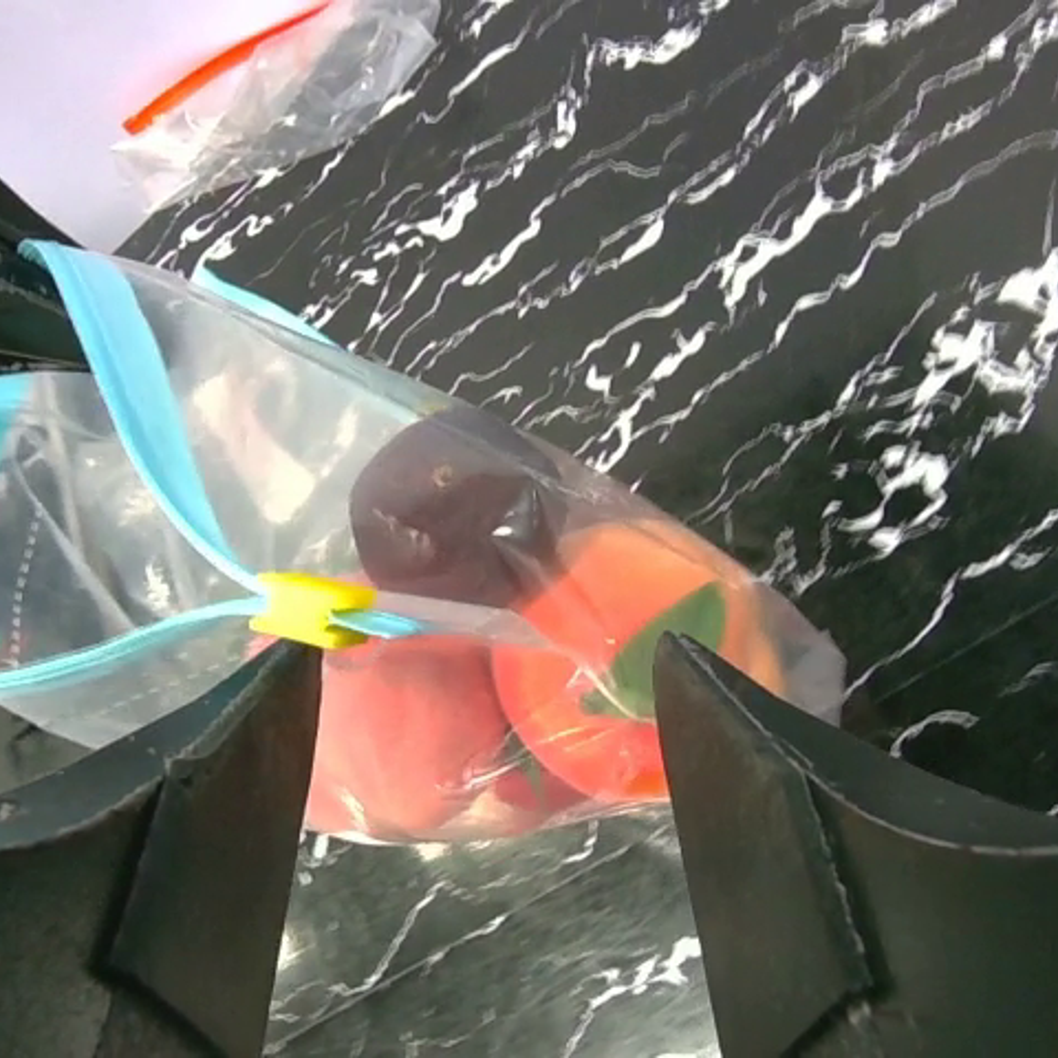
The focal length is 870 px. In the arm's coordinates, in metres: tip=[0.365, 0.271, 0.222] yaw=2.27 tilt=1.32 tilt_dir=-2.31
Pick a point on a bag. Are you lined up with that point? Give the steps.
Bag: pixel (181, 505)
Where the gripper would land if it went straight down: (752, 795)
Gap right in the picture ≈ -0.037 m
Gap up in the picture ≈ 0.021 m
Picture right, in the arm's axes = (cos(yaw), sin(yaw)) = (cos(2.27), sin(2.27)) = (-0.644, 0.765)
Picture up, in the arm's axes = (-sin(yaw), cos(yaw)) = (-0.765, -0.644)
Move = gap right * picture right + gap up * picture up = -0.037 * (-0.644, 0.765) + 0.021 * (-0.765, -0.644) = (0.008, -0.042) m
Target = tip + move = (0.365, 0.271) + (0.008, -0.042) = (0.373, 0.229) m
Length of the move = sqrt(0.008^2 + (-0.042)^2) = 0.043 m
Lined up (within 0.02 m)? 0.043 >= 0.02, so no
